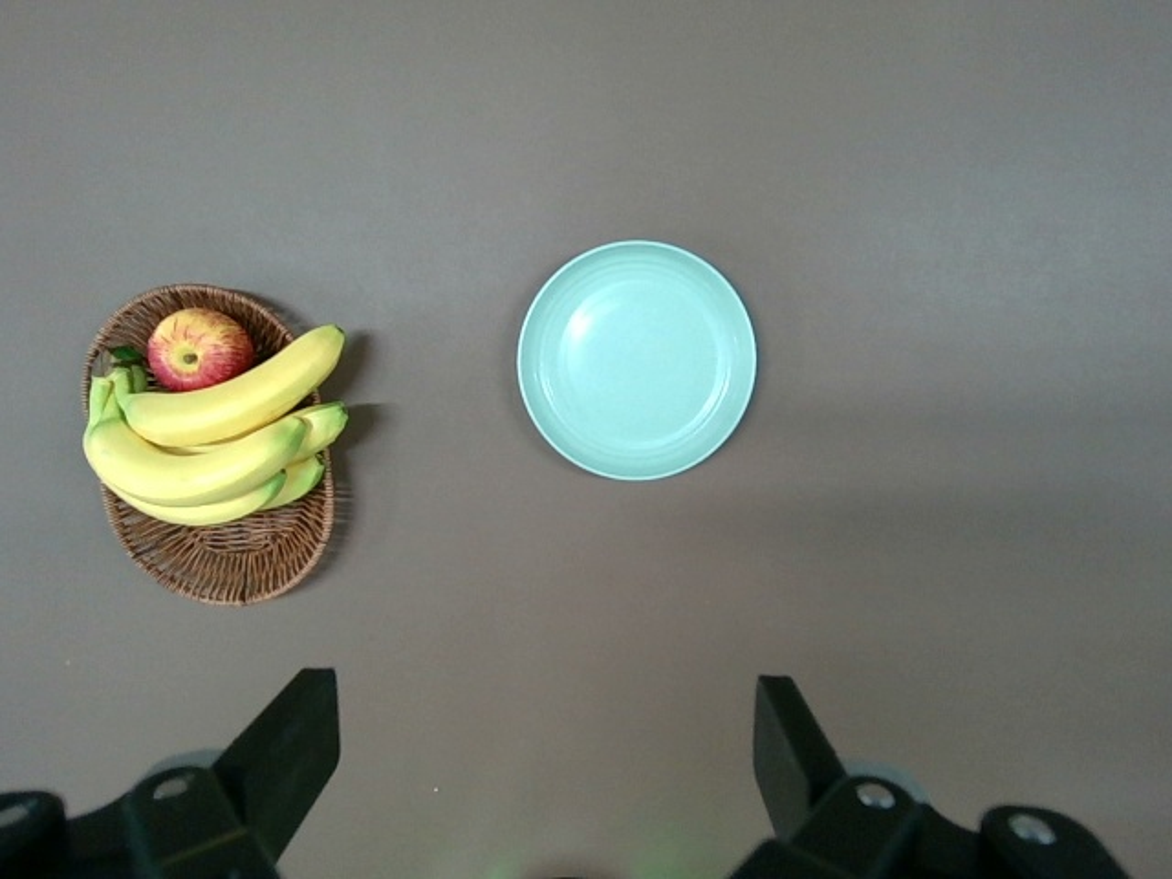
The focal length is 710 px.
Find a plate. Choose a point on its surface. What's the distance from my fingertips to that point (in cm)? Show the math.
Where the fingertips would meet: at (547, 715), depth ≈ 16.4 cm
Plate: at (636, 352), depth ≈ 61.0 cm
Ahead = object depth - fingertip depth = 61.0 - 16.4 = 44.6 cm
Right of the fingertips ≈ 4.9 cm
Down from the fingertips ≈ -14.4 cm
Straight-line distance = √(ahead² + right² + down²) = √(44.6² + 4.9² + (-14.4)²) = 47.1 cm
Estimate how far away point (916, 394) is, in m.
0.616
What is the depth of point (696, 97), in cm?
58.1
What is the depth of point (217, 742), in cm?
69.0
